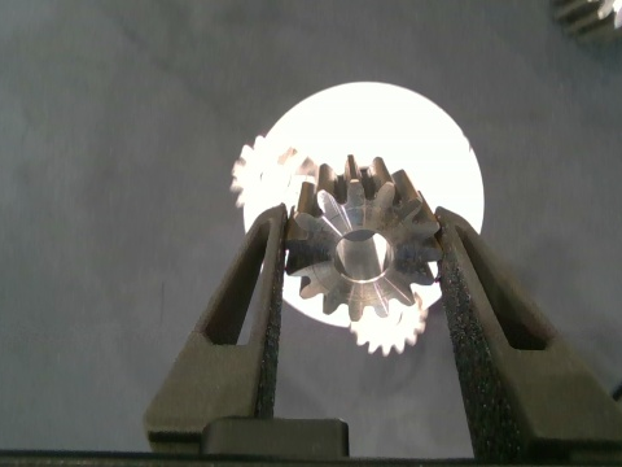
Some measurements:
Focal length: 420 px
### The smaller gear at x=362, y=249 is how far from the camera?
Roughly 11.4 centimeters.

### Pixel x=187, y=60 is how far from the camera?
Roughly 23.0 centimeters.

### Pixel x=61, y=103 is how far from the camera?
Roughly 23.2 centimeters.

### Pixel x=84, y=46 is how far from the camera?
Roughly 22.8 centimeters.

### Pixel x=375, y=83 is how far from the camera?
Roughly 23.5 centimeters.

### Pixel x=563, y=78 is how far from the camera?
Roughly 23.9 centimeters.

